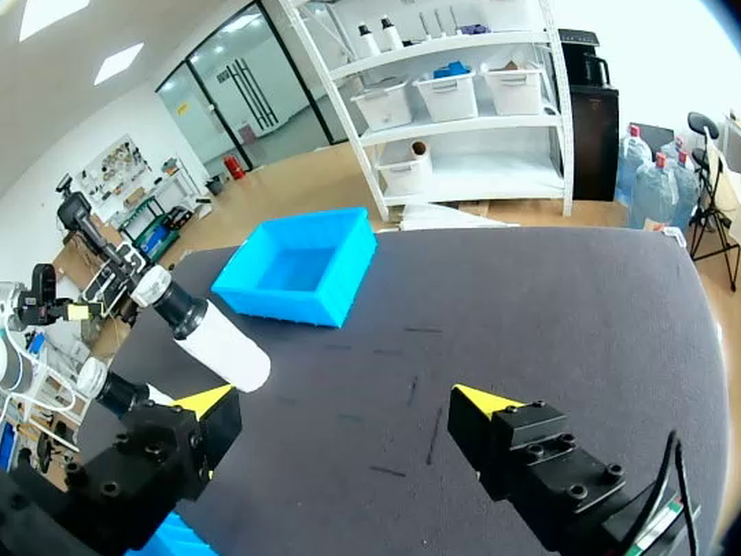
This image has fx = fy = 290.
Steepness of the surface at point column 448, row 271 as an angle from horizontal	0 degrees
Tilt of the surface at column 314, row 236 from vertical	7 degrees
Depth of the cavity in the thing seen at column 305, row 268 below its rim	67 mm
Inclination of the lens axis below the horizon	42 degrees
